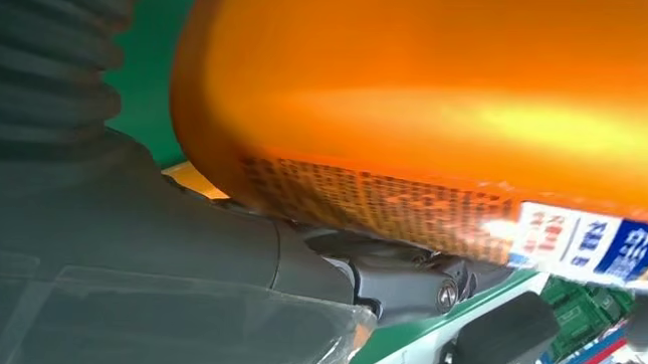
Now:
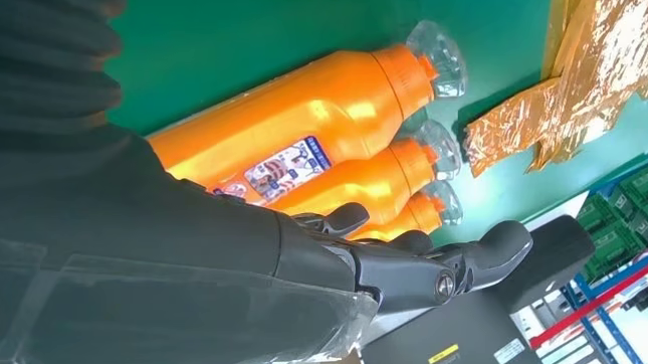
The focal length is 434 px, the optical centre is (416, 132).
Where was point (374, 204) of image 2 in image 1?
hidden
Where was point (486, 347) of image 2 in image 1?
out of view
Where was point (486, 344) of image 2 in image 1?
out of view
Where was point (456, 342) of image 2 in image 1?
out of view
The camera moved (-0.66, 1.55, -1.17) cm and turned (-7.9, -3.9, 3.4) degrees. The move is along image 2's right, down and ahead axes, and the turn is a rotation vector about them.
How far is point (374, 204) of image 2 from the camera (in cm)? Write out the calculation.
In image 1: hidden, so can't triangulate
Estimated depth ≈ 39.3 cm
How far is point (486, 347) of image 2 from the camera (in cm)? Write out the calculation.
In image 1: out of view, so can't triangulate
Estimated depth ≈ 97.1 cm
